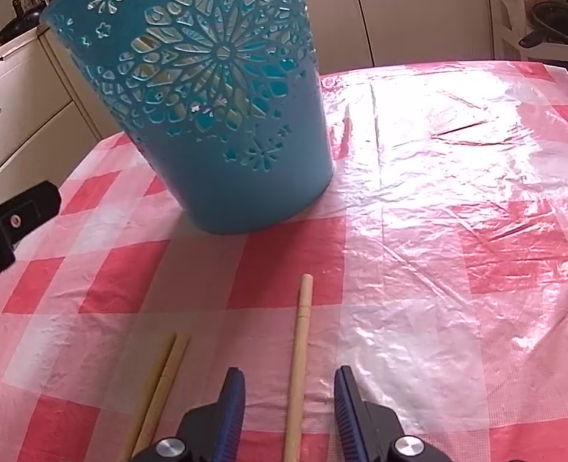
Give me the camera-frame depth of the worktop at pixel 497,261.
The worktop at pixel 497,261 sits about 14.0 centimeters away.
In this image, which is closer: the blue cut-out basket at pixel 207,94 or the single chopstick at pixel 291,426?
I'd say the single chopstick.
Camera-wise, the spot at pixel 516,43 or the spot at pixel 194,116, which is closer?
Looks like the spot at pixel 194,116.
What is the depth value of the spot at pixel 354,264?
Its depth is about 16.4 centimeters.
